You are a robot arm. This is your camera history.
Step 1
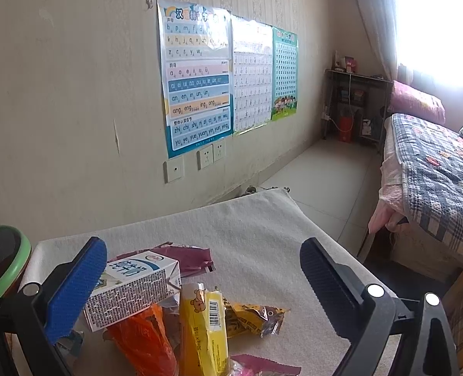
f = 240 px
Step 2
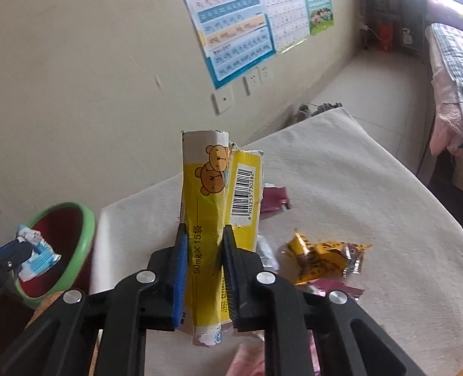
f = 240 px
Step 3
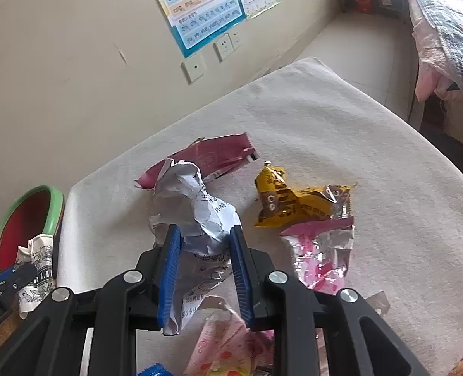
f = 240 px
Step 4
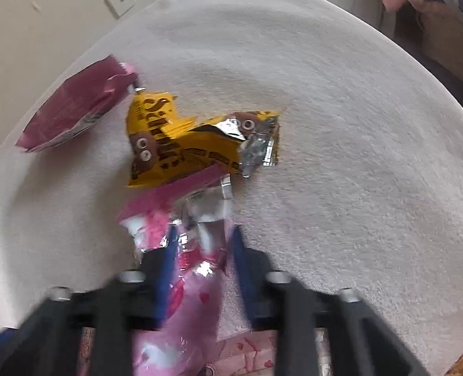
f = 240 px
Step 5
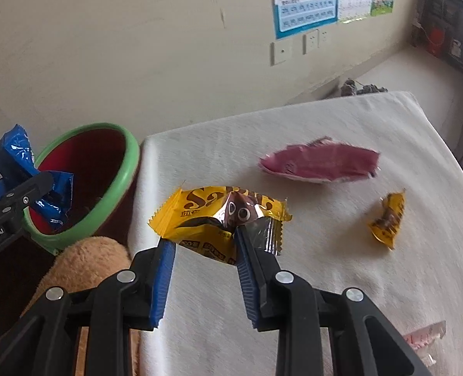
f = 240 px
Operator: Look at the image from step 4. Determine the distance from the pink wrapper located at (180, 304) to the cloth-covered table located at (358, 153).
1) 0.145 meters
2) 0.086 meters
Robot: 1
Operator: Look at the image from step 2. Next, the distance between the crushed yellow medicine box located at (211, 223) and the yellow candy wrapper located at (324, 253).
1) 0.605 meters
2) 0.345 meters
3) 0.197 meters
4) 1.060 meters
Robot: 3
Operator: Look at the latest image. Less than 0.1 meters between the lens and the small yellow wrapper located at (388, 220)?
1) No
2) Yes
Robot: 1
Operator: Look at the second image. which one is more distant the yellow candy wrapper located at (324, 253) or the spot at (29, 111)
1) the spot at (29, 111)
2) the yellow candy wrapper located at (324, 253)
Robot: 1
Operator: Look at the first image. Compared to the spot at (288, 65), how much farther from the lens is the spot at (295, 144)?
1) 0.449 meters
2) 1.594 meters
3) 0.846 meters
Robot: 1
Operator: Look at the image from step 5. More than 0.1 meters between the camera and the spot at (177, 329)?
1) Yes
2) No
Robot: 1
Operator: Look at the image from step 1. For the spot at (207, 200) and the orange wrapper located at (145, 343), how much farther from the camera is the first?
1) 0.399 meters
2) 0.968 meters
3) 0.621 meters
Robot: 2
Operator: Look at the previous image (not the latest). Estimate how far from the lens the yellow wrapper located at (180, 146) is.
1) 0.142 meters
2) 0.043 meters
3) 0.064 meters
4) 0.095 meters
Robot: 1
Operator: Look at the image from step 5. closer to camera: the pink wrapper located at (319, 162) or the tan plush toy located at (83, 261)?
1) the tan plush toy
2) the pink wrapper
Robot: 1
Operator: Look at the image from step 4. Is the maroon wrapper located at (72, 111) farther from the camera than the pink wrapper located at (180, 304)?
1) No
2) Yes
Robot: 2
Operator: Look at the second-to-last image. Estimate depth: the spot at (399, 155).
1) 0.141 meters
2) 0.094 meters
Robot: 1
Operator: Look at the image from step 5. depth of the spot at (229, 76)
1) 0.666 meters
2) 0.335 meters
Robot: 1
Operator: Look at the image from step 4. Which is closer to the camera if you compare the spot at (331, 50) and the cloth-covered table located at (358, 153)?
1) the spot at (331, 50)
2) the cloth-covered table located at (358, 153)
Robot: 2
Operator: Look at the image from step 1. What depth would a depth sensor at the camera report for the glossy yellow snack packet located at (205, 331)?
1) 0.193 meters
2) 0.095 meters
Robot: 1
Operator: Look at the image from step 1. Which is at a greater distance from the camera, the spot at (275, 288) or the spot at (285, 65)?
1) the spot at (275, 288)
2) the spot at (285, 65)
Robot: 2
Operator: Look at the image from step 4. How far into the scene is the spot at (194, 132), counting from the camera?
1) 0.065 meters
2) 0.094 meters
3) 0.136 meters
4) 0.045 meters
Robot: 3
